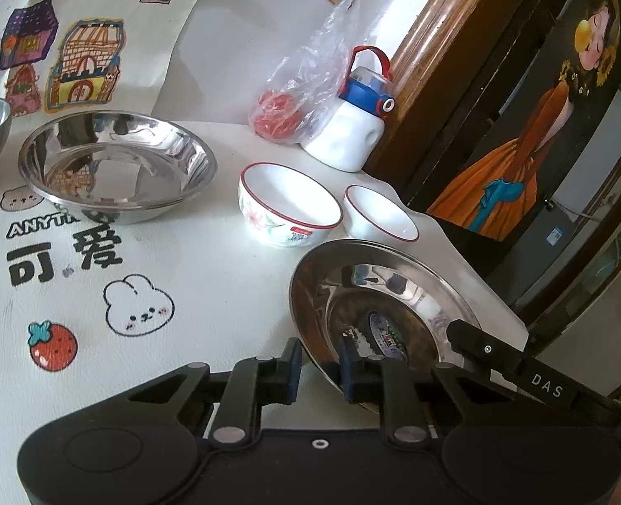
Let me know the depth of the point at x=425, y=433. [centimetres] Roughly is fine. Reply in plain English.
I'd say 6 cm.

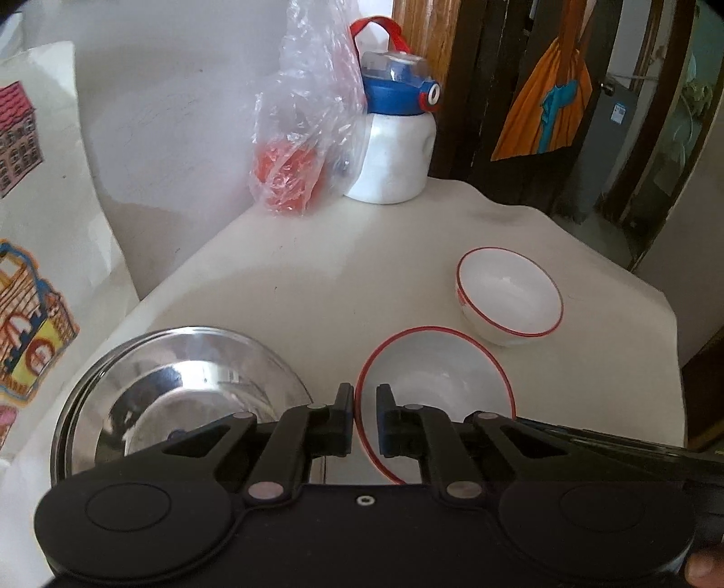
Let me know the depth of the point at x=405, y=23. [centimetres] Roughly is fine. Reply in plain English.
I'd say 28 cm.

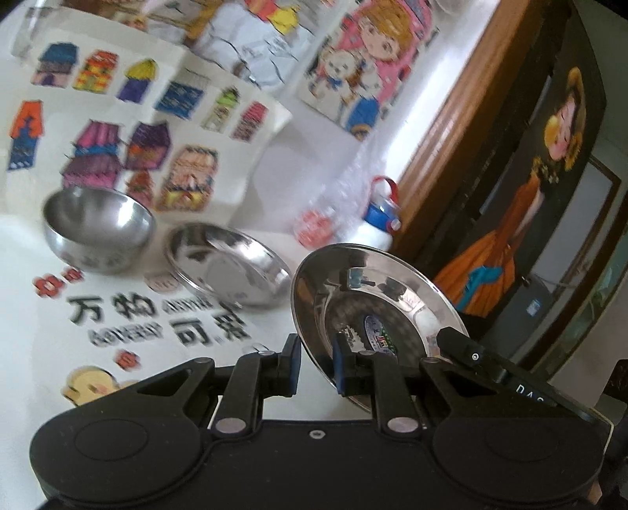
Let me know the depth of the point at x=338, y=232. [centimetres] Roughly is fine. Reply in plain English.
I'd say 55 cm.

